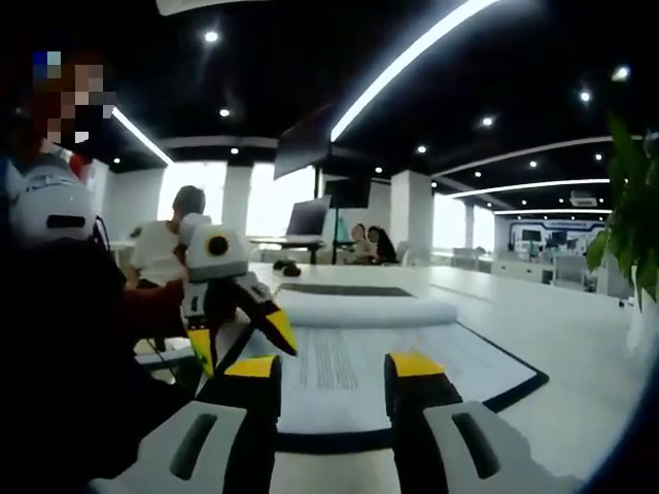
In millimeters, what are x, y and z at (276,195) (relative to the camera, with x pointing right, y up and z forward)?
(-1246, 1335, 4610)

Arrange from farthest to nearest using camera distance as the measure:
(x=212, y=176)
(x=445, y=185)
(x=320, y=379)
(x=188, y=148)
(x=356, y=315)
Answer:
(x=445, y=185) → (x=212, y=176) → (x=188, y=148) → (x=356, y=315) → (x=320, y=379)

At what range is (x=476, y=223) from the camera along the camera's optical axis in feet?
17.009

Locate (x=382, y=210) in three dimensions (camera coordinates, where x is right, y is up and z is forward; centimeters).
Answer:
(119.9, 107.8, 509.9)

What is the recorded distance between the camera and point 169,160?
11.355 feet

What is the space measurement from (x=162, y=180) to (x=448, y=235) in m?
7.191

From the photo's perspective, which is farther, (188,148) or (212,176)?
(212,176)

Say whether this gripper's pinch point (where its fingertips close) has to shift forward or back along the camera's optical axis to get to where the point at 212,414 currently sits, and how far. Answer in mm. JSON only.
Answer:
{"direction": "back", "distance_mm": 80}

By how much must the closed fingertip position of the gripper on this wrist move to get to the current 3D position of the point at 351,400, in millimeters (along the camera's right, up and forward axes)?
(3, -55, 11)

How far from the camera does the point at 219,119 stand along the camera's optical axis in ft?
9.215

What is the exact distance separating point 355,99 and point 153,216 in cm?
475.2

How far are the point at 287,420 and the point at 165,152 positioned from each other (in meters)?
5.194

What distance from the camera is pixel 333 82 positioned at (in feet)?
7.113

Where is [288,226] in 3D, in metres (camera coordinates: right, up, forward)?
(-0.273, 0.176, 1.334)

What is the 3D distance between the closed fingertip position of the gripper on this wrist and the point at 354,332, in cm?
15.9

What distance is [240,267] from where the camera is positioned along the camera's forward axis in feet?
0.800

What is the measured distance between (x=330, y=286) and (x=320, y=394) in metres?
0.425

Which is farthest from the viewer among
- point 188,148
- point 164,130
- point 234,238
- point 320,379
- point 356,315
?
point 188,148

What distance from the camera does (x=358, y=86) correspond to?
2.202 metres

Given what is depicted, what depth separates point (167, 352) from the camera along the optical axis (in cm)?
38.1

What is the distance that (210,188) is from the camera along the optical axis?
4.162m

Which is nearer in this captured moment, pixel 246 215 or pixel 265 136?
pixel 265 136

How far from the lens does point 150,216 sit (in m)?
3.676

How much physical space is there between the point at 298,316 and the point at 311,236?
871 mm

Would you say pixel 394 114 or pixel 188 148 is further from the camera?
pixel 188 148

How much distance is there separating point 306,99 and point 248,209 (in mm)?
2730

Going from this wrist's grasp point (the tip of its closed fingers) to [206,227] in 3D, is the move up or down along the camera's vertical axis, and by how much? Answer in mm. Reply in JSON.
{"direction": "up", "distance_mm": 86}
